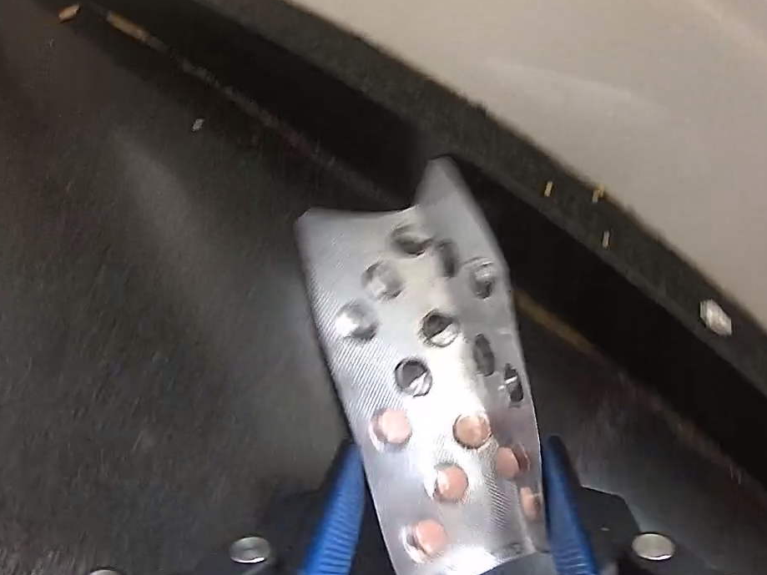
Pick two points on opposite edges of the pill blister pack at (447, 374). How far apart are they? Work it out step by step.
Physical span ≈ 4.6 cm
Endpoints: (344, 408), (521, 351)
Apparent span = √((521 - 344)² + (408 - 351)²) = 186 px
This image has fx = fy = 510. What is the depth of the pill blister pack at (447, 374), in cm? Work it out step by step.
Depth = focal length × physical span / apparent span = 510 × 4.6 / 186 = 12.6 cm
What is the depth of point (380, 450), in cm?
12.1
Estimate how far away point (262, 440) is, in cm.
12.9
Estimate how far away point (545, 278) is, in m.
0.150
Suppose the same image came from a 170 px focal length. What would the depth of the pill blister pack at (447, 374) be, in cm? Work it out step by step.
Depth = focal length × physical span / apparent span = 170 × 4.6 / 186 = 4.2 cm
